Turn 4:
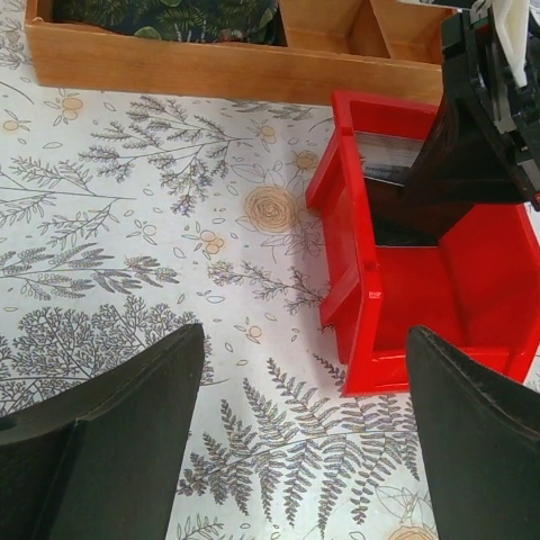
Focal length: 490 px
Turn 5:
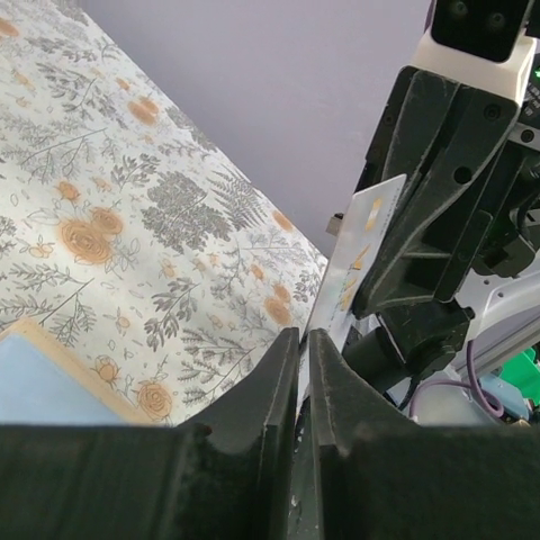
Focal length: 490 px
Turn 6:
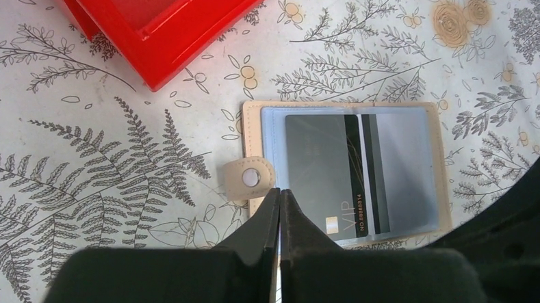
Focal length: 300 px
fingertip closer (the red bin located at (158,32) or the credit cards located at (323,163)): credit cards
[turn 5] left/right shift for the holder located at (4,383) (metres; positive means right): -0.161
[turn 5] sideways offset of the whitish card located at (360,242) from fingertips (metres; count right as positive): +0.018
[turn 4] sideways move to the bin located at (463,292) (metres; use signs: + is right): +0.111
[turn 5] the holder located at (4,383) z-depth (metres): 0.252
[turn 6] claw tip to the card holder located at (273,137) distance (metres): 0.056
